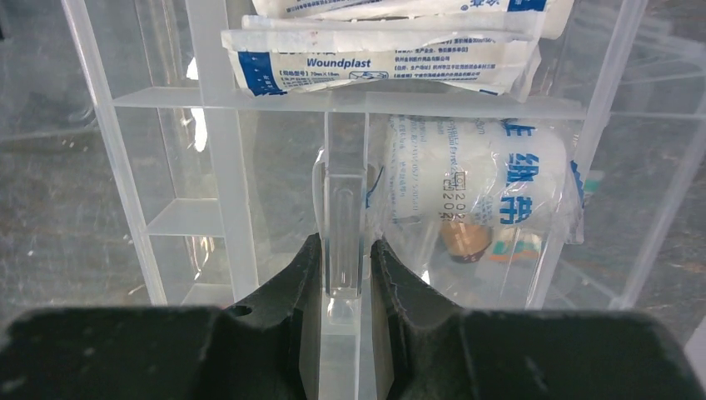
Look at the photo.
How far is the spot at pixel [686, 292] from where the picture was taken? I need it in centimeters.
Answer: 39.6
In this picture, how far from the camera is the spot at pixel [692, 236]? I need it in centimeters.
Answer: 38.0
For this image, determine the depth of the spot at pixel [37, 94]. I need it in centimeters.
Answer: 34.1
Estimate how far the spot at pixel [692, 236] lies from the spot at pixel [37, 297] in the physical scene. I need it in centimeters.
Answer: 71.4
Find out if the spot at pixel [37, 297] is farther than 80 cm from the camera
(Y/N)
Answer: N.
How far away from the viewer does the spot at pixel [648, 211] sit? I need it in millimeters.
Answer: 373
